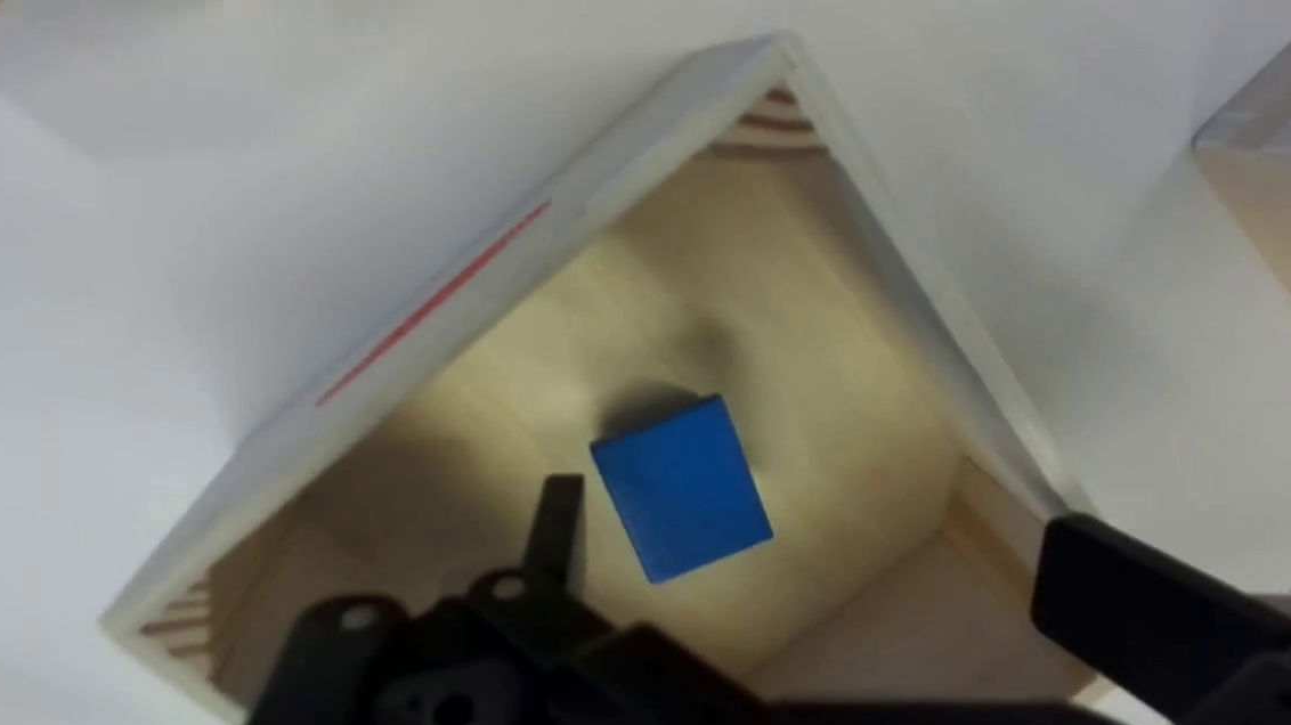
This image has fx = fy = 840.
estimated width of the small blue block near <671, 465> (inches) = 1.1
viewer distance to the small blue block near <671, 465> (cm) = 17.8
